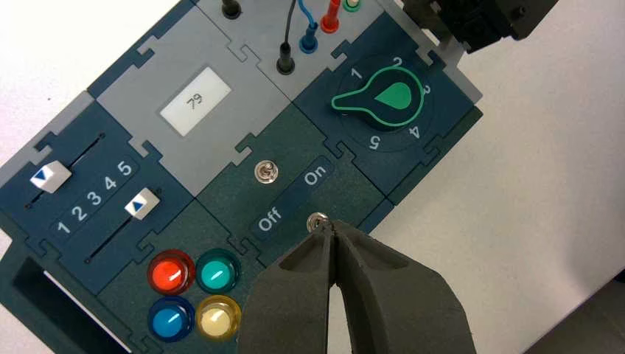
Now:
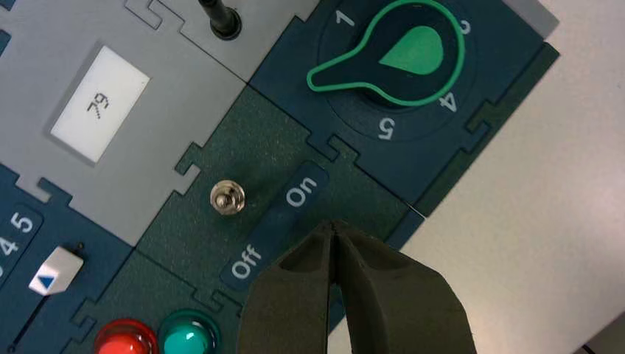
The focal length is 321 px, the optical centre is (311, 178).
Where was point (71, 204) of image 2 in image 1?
[161, 161]
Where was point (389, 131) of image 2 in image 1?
[376, 144]
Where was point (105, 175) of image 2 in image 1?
[188, 145]
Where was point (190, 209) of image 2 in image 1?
[239, 176]
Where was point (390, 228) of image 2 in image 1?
[371, 210]
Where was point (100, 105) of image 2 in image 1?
[196, 101]
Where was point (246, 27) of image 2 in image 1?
[296, 69]
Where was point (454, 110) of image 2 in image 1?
[417, 137]
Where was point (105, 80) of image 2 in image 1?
[203, 86]
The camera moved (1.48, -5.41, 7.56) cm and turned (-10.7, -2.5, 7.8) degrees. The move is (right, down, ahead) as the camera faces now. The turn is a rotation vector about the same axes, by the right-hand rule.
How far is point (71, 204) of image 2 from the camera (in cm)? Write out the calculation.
Match in image 1: (161, 161)
Lens distortion: small
With the camera's turn undone = (161, 161) rotated by (10.7, 2.5, -7.8) degrees = (170, 121)
Shift in x = 170 - 71 = 99 px
Pixels from centre = 170 - 311 = -141 px
Depth = (focal length * move right - pixels from centre * move ahead) / shift = (321 * 1.48 - (-141) * 7.56) / 99 = (475.08 - (-1065.96)) / 99 = 1541.04 / 99 = 15.6 cm
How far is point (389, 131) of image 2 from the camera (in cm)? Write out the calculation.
Match in image 1: (376, 144)
Lens distortion: small
With the camera's turn undone = (376, 144) rotated by (10.7, 2.5, -7.8) degrees = (384, 71)
Shift in y = 71 - 131 = -60 px
Pixels from centre = 71 - 178 = -107 px
Depth = (focal length * move down - pixels from centre * move ahead) / shift = (321 * (-5.41) - (-107) * 7.56) / (-60) = (-1736.61 - (-808.92)) / (-60) = -927.69 / (-60) = 15.5 cm
